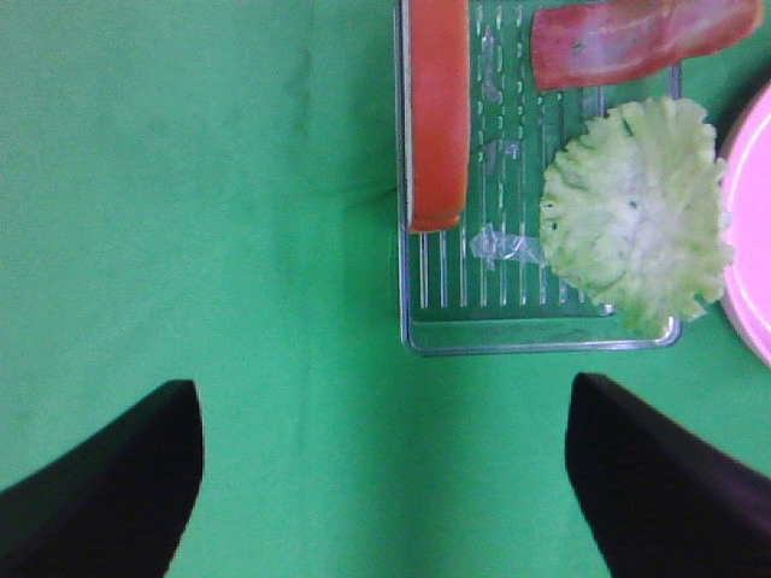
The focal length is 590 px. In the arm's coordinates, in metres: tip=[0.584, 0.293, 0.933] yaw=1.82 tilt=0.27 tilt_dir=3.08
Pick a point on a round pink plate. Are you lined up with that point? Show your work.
Round pink plate: at (748, 143)
Spot straight below the gripper: (343, 281)
Offset right in the picture ~ 0.208 m
Offset up in the picture ~ 0.077 m
Picture right, in the arm's axes = (cos(yaw), sin(yaw)) = (cos(1.82), sin(1.82)) = (-0.247, 0.969)
Picture up, in the arm's axes = (-sin(yaw), cos(yaw)) = (-0.969, -0.247)
Move = offset right * picture right + offset up * picture up = 0.208 * (-0.247, 0.969) + 0.077 * (-0.969, -0.247) = (-0.126, 0.183) m
Goal = tip + move = (0.584, 0.293) + (-0.126, 0.183) = (0.458, 0.476) m
Distance to move = sqrt((-0.126)**2 + 0.183**2) = 0.222 m
Lined up (within 0.02 m)? 0.222 >= 0.02, so no
